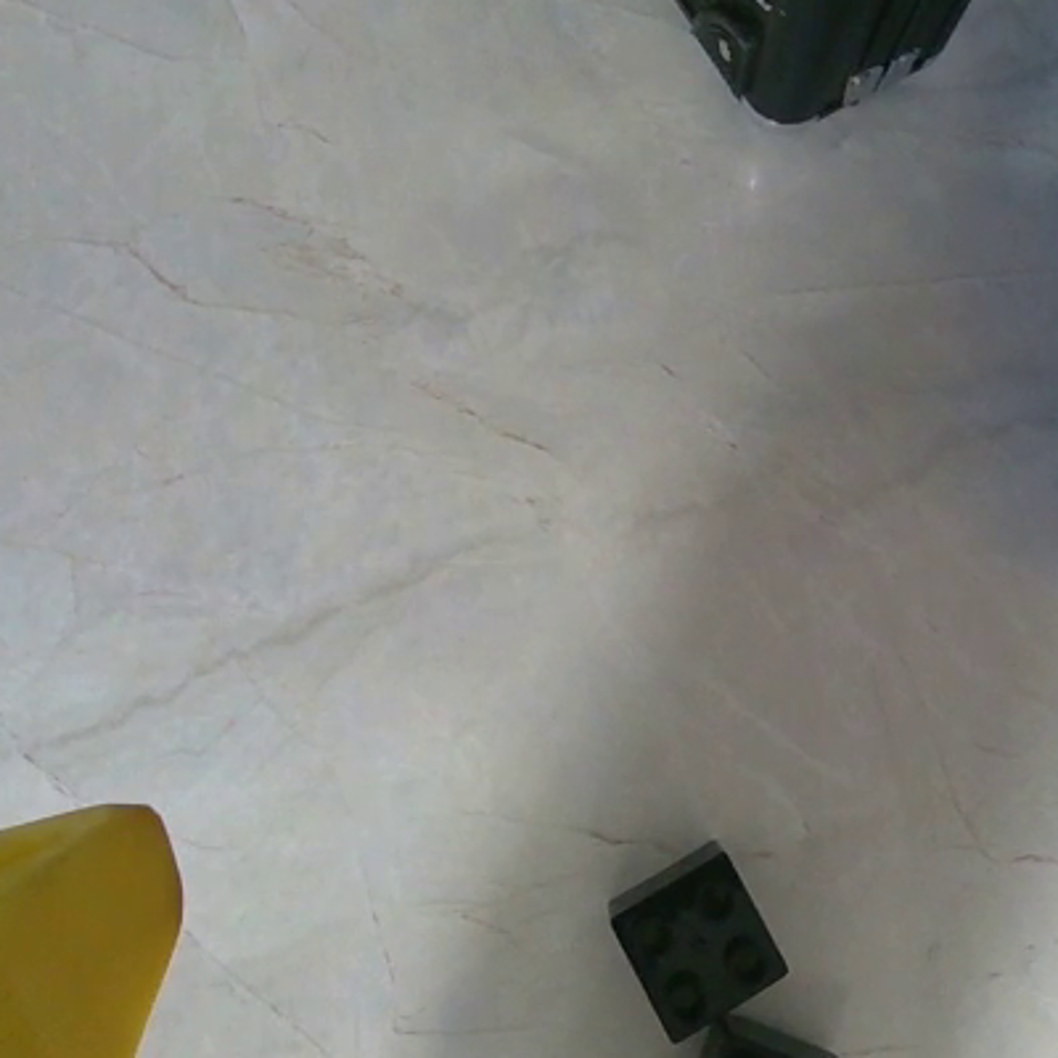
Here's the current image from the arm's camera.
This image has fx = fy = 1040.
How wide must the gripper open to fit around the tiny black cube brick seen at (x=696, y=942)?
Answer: 1.2 in
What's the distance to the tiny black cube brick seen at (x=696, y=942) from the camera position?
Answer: 9.5 in
